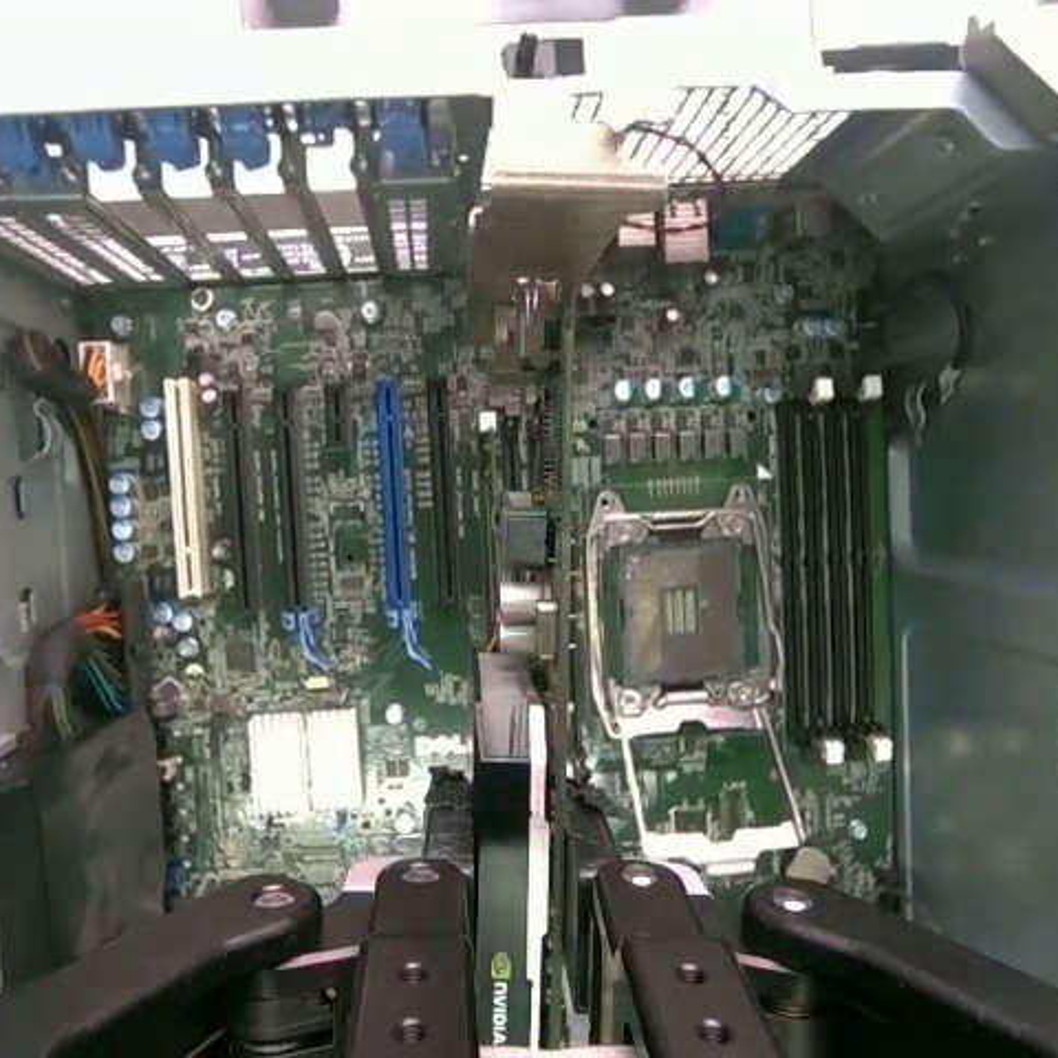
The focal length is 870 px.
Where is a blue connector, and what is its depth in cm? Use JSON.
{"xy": [391, 494], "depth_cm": 34.8}
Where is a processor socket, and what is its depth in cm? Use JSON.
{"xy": [684, 609], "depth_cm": 36.1}
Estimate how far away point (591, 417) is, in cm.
35.7
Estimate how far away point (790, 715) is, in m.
0.362
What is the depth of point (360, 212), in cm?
27.3
